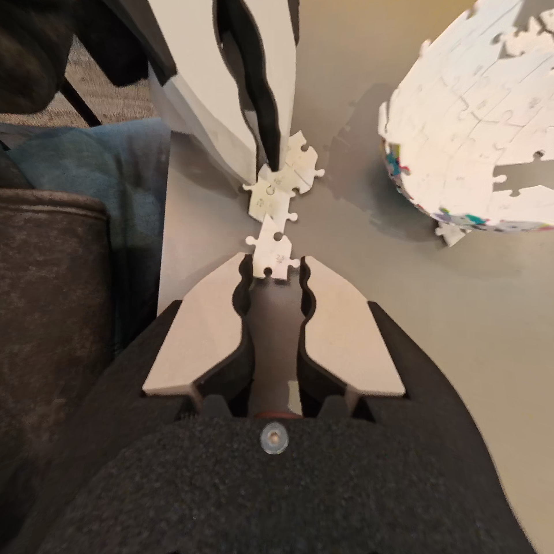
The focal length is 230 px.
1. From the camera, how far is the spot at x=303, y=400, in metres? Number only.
0.138
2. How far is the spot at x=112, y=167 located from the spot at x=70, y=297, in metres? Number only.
0.141
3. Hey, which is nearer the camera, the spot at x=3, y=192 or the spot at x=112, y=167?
spot at x=3, y=192
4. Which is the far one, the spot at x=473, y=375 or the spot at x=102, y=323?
spot at x=102, y=323
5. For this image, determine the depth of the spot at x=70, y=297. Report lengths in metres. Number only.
0.181
